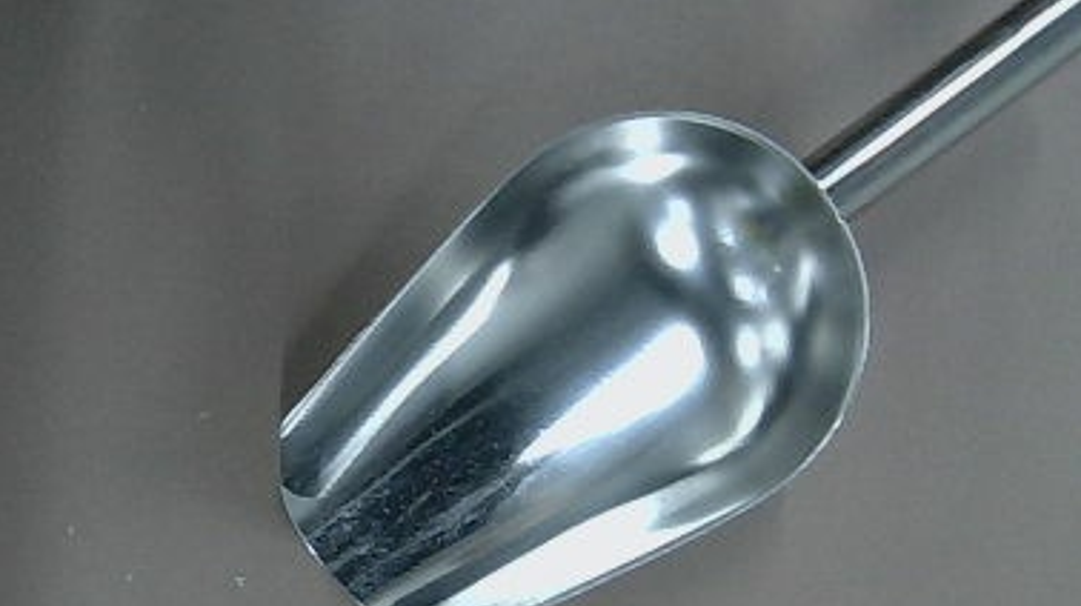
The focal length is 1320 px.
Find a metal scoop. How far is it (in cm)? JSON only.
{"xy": [622, 355], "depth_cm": 32.3}
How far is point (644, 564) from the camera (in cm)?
34.9
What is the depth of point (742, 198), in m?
0.318
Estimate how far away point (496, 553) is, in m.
0.327
